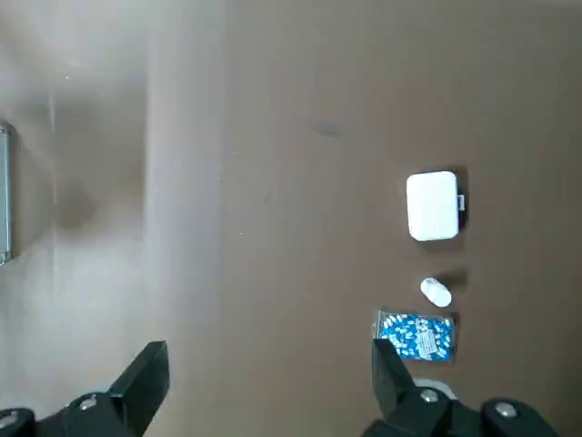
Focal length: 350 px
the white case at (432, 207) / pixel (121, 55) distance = 564 millimeters
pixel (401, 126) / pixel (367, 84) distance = 88 millimeters
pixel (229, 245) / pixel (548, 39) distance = 614 millimeters
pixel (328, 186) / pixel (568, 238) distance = 421 millimeters
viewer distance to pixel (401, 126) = 578 millimeters
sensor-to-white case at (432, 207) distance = 565 millimeters
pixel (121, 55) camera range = 573 millimeters
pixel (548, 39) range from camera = 553 millimeters
